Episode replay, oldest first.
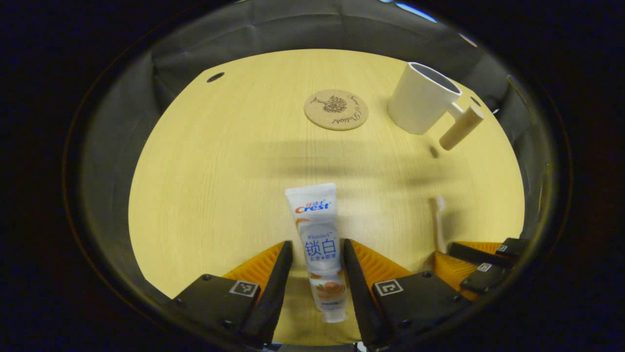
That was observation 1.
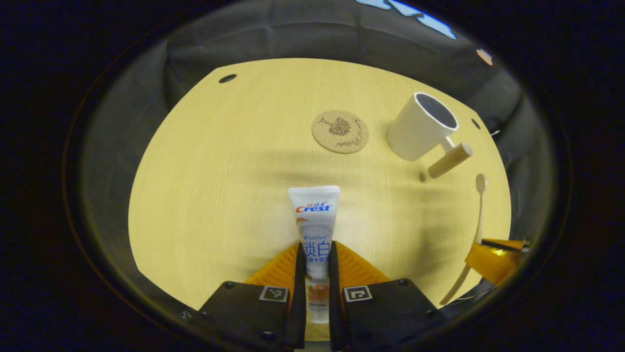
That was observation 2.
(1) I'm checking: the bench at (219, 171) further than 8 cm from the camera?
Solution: Yes.
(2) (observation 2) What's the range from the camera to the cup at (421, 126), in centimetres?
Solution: Roughly 14.6 cm.
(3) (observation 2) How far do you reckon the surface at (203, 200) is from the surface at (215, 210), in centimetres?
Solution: Roughly 2.7 cm.
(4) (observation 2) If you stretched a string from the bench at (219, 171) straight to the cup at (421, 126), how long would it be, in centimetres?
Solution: Roughly 27.2 cm.
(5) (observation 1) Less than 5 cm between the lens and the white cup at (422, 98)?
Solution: No.
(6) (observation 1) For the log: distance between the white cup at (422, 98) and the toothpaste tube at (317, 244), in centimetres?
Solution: Roughly 20.3 cm.
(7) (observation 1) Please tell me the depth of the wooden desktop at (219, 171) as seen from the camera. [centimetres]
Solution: Roughly 16.3 cm.
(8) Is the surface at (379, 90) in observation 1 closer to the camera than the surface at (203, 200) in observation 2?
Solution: No.
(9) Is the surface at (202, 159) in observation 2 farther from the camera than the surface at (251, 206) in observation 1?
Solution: Yes.
